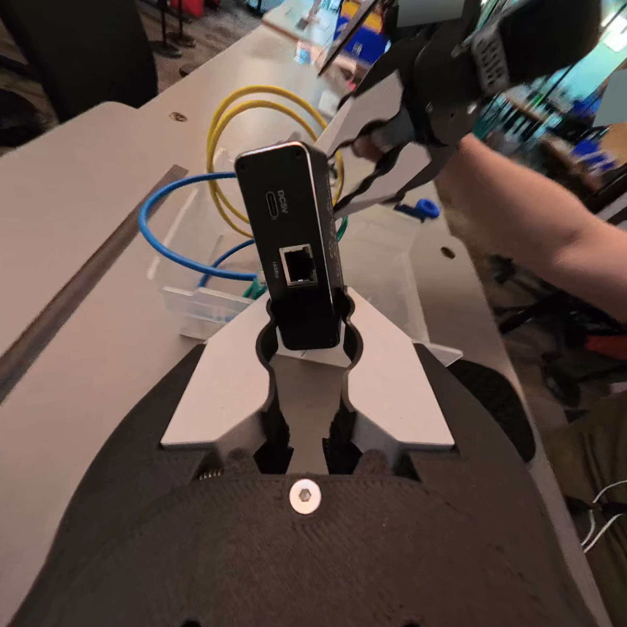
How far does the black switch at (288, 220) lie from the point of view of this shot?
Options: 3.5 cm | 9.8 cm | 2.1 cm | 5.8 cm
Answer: 9.8 cm
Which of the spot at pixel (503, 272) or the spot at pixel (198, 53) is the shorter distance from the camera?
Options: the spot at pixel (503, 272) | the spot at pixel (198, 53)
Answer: the spot at pixel (503, 272)
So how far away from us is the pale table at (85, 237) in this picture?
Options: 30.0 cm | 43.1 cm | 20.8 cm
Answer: 30.0 cm
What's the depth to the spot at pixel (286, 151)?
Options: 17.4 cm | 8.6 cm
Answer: 8.6 cm
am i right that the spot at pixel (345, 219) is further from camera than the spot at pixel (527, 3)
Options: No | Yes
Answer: Yes
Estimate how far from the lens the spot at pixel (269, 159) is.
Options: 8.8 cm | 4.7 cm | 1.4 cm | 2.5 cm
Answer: 8.8 cm
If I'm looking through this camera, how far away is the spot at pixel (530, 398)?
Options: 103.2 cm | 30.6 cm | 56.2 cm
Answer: 56.2 cm
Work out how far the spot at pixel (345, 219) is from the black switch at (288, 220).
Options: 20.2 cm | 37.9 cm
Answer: 20.2 cm
